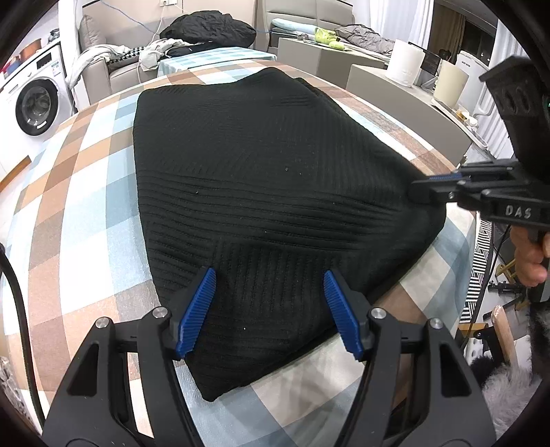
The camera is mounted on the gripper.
### Need depth of the spot at pixel <260, 40> from the camera.
[1] 1.262 meters
[2] 2.206 meters
2

### Need depth of the spot at pixel <135, 305> from the camera.
[1] 0.123 meters
[2] 0.202 meters
[3] 0.331 meters
[4] 0.543 meters
1

### Need depth of the spot at pixel <425, 274> from the camera.
[1] 0.150 meters
[2] 0.070 meters
[3] 0.103 meters
[4] 0.048 meters
1

### Need depth of the spot at pixel <213, 57> from the camera.
[1] 2.038 meters
[2] 1.001 meters
2

### Need depth of the spot at pixel <213, 150> from the camera.
[1] 0.274 meters
[2] 0.192 meters
2

### Need depth of the spot at pixel <109, 143> from the camera.
[1] 0.399 meters
[2] 0.246 meters
2

